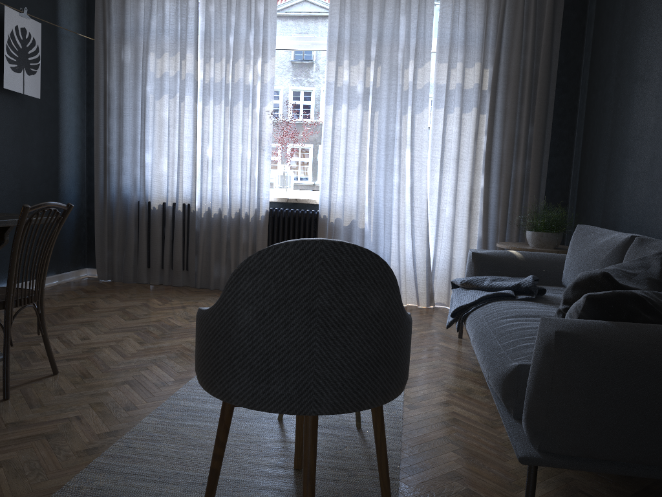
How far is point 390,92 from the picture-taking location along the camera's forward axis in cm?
463

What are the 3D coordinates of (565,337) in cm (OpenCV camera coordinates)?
(62, 21, 152)

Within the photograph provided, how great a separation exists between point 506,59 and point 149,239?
11.1ft

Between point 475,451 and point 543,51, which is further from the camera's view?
point 543,51

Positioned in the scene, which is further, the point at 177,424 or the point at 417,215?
the point at 417,215

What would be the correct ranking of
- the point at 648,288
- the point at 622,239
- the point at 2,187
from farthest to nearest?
the point at 2,187, the point at 622,239, the point at 648,288

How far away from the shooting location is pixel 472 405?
2572mm

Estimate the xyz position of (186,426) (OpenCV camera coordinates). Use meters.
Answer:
(-0.55, 0.65, 2.19)

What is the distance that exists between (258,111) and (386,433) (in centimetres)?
336

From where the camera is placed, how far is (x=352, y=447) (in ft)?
6.83

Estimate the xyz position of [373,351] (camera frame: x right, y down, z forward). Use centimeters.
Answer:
(11, 24, 149)

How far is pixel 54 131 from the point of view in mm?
4826

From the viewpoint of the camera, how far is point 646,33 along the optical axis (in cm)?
333

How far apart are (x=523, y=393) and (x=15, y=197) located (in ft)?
13.4

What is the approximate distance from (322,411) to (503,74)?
3846 mm

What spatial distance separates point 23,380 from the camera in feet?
8.55

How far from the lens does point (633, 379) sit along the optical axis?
1.49 m

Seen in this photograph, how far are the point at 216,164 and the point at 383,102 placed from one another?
1.50 metres

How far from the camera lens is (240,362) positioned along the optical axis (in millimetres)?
1471

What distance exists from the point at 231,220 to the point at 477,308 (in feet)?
8.62

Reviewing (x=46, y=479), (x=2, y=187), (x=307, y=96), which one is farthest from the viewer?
(x=307, y=96)

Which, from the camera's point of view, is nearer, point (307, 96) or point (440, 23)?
point (440, 23)

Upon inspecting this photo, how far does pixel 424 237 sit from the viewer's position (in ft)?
15.5
